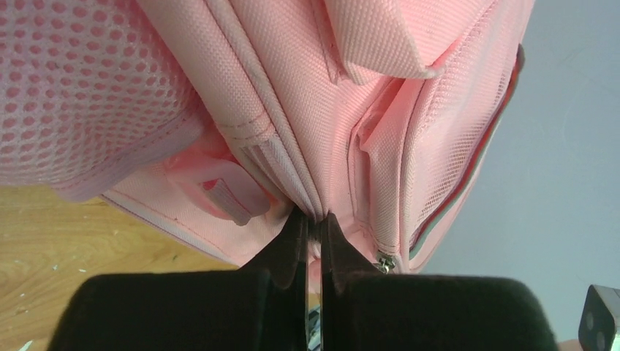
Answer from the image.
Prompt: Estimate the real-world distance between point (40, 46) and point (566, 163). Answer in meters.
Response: Approx. 0.679 m

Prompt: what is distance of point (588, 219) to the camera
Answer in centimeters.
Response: Approx. 52.0 cm

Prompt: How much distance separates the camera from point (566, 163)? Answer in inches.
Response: Approx. 21.1 in

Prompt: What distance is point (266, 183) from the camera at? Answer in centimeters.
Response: Approx. 11.6 cm

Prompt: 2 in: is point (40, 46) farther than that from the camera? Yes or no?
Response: Yes

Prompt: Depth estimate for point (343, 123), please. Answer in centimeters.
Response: Approx. 11.8 cm

